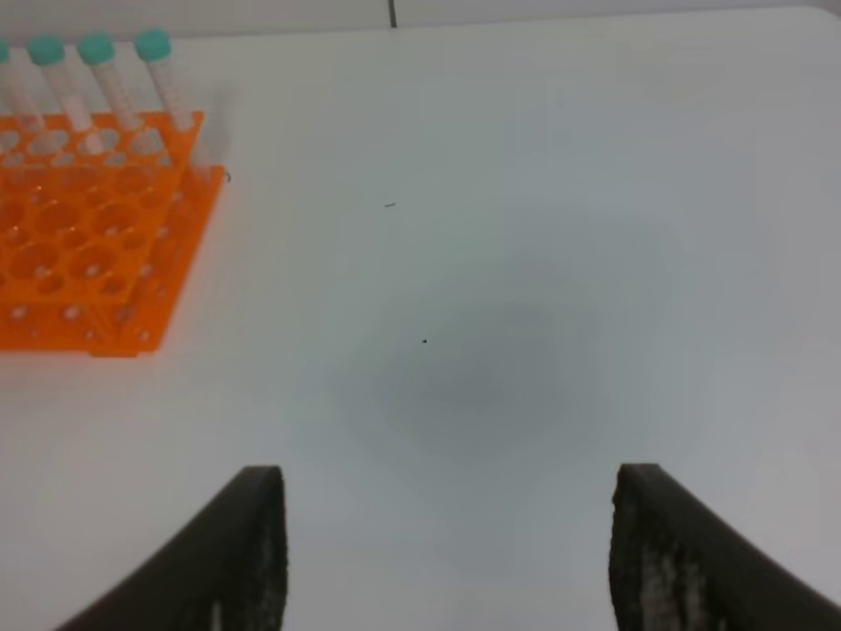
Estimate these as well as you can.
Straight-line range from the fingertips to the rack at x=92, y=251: 40.0 centimetres.
